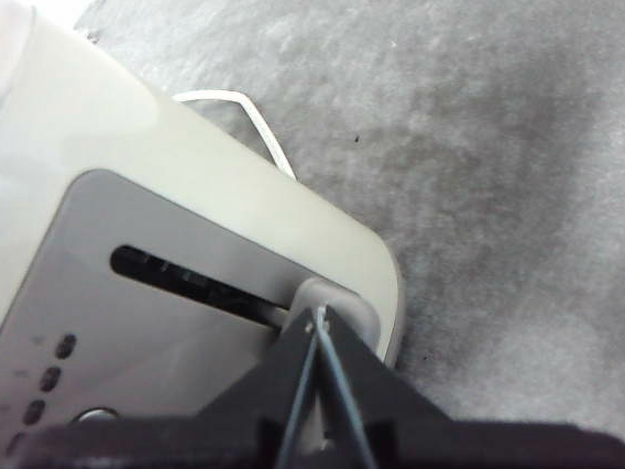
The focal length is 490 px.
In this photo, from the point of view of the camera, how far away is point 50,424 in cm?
11.6

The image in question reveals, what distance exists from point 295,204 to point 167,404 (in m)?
0.07

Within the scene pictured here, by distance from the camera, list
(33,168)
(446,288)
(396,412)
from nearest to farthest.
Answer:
1. (396,412)
2. (33,168)
3. (446,288)

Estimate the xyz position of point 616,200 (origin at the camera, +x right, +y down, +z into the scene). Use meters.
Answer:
(0.113, -0.012, 0.183)

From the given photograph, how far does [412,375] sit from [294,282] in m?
0.09

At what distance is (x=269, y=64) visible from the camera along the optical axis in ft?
1.34

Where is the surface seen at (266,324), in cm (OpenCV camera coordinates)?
(-1.4, 2.8, 15.4)

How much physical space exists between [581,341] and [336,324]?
0.11 m

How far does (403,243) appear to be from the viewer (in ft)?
0.78

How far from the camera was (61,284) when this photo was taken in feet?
0.36

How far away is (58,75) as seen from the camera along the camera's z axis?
0.11 m

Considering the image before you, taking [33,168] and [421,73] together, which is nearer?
[33,168]

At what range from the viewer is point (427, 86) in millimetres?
270

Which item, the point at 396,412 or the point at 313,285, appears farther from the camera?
the point at 313,285

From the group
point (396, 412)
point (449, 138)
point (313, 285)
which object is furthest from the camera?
point (449, 138)

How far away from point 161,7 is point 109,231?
0.65 m

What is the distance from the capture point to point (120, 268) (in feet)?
0.40

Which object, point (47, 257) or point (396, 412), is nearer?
point (396, 412)

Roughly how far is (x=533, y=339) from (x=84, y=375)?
0.495ft

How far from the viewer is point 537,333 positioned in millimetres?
184

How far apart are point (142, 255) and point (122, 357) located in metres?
0.03

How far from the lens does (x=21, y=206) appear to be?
102mm

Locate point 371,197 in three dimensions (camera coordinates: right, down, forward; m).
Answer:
(0.032, -0.020, 0.267)
